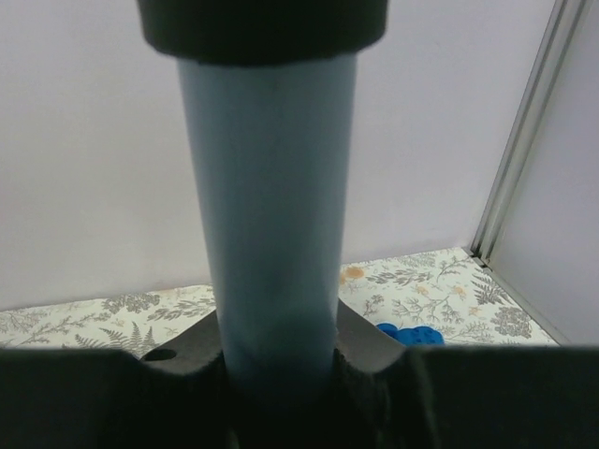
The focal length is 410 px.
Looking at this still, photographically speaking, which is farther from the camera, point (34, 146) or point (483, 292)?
point (483, 292)

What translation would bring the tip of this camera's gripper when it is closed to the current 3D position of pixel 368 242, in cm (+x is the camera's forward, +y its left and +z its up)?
(52.5, -11.9, -1.0)

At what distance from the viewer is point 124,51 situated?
0.422 m

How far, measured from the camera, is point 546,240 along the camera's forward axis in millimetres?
632

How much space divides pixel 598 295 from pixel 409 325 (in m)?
0.258

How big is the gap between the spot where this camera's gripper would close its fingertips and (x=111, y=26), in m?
0.387

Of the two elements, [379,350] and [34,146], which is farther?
[34,146]

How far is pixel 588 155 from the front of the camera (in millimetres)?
552

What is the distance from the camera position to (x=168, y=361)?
6.9 centimetres

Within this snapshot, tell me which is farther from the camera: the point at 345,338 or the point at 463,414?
the point at 345,338

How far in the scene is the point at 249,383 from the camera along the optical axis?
7.7 centimetres

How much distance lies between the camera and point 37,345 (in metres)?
0.501

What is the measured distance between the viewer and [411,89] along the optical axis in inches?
21.41

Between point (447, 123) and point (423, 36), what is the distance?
0.135 metres

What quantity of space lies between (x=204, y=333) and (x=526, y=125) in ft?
2.171

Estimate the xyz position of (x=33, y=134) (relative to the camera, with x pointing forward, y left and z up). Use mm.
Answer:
(437, 296, 100)

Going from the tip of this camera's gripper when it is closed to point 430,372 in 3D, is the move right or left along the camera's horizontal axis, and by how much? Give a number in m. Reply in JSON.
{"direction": "right", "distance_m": 0.018}

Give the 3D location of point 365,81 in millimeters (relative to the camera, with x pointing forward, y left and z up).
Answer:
(519, -83, 181)

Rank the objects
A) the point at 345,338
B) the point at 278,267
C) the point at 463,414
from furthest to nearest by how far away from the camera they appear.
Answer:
the point at 345,338 > the point at 278,267 > the point at 463,414

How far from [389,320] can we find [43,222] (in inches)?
18.75

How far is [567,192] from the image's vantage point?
587mm

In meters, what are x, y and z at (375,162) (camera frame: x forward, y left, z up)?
(0.591, -0.110, 0.090)

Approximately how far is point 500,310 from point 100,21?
626 mm

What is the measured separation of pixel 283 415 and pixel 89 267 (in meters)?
0.554

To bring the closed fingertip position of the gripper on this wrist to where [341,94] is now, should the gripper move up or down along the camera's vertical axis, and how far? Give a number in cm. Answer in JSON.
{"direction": "up", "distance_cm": 3.7}

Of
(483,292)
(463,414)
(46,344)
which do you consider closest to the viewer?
(463,414)

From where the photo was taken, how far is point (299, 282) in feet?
0.215
